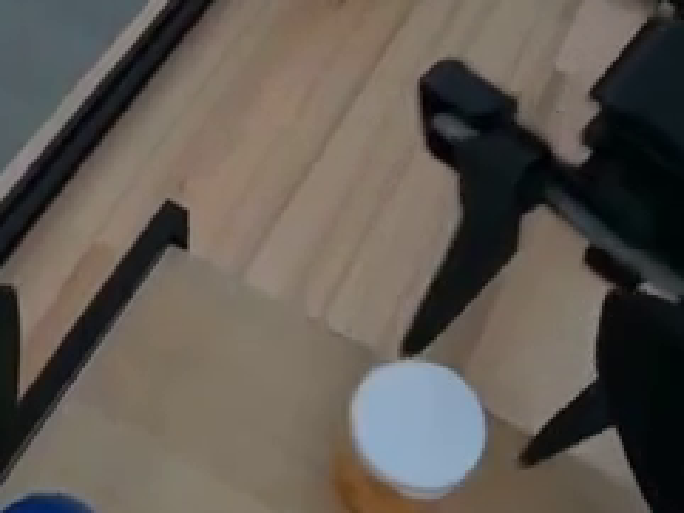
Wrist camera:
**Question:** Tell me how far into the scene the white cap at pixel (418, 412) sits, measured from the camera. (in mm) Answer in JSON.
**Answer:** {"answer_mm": 311}

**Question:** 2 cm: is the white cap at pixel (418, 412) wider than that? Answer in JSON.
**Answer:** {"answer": true}

